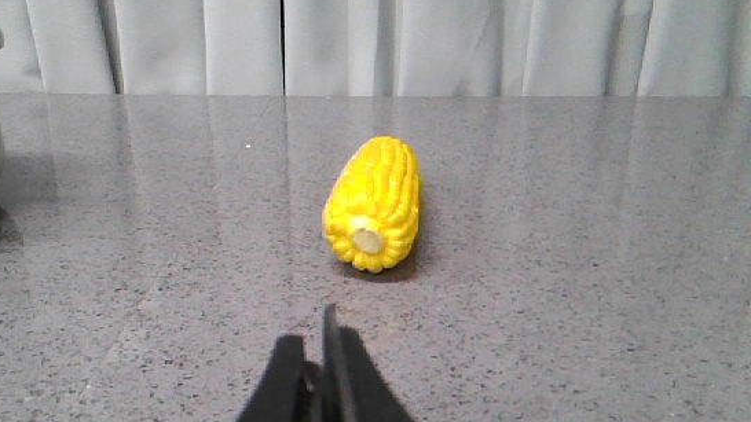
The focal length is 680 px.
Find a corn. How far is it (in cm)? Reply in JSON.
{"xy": [373, 206], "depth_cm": 34.8}
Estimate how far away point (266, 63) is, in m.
0.77
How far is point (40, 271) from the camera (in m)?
0.38
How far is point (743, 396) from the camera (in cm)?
26.7
